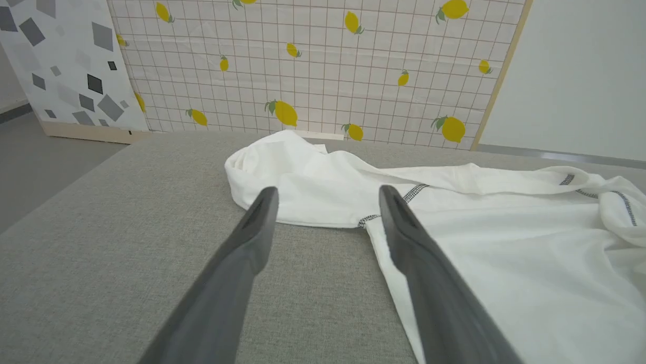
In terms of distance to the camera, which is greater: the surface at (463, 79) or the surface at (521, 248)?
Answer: the surface at (463, 79)
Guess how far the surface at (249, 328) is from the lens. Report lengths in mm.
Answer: 173 mm
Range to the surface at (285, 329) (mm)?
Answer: 174 mm
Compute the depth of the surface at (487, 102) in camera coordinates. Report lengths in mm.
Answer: 830 mm
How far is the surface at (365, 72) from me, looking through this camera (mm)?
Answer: 818 mm
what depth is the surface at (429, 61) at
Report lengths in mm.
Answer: 782 mm
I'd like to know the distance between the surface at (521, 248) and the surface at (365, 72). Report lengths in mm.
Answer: 719 mm
